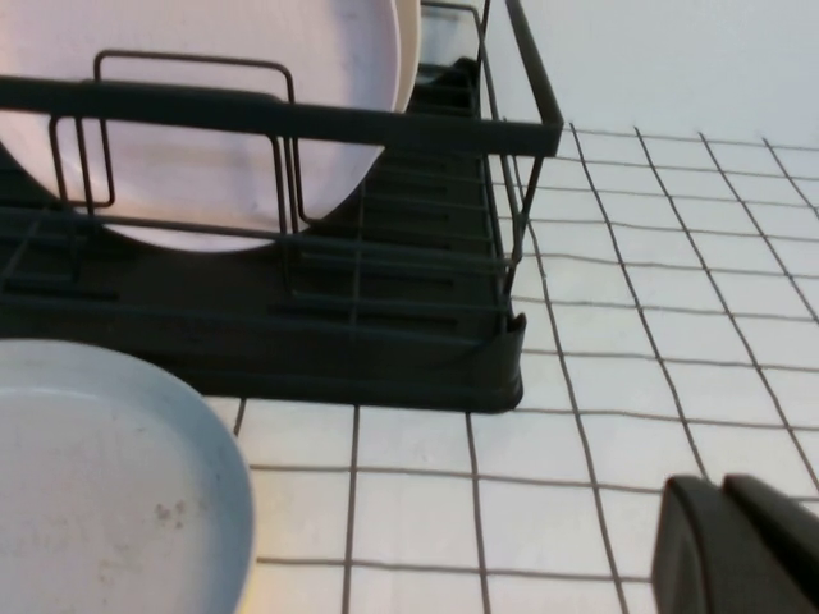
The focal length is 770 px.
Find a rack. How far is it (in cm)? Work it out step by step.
Position in the image: (383, 334)
Edges: (281, 65), (281, 397)
Size in the image = 397 − 65 = 332 px
Real size ≈ 16.1 cm
Depth = focal length × real size ÷ size in the image = 770 × 16.1 ÷ 332 = 37.3 cm
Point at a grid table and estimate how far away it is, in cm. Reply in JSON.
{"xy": [616, 334], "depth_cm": 42.1}
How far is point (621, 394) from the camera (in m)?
0.386
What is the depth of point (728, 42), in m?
0.573
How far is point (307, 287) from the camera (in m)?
0.393
